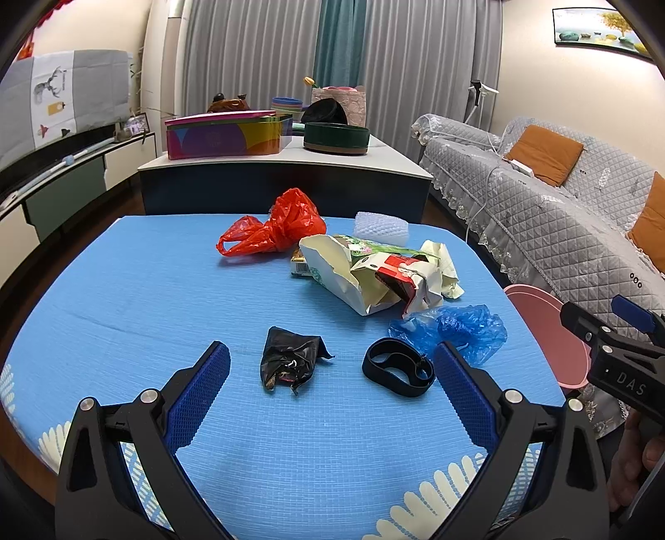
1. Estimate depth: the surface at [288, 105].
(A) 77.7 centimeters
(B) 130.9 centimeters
(A) 77.7 centimeters
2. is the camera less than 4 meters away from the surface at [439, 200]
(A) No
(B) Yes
(B) Yes
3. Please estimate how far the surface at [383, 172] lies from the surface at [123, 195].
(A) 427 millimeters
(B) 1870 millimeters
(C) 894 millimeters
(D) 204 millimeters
(B) 1870 millimeters
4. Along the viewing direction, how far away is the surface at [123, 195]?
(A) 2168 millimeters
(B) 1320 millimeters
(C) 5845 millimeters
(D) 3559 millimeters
(B) 1320 millimeters
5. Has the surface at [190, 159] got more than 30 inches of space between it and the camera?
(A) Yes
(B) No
(B) No
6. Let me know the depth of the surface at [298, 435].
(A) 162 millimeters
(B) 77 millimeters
(A) 162 millimeters
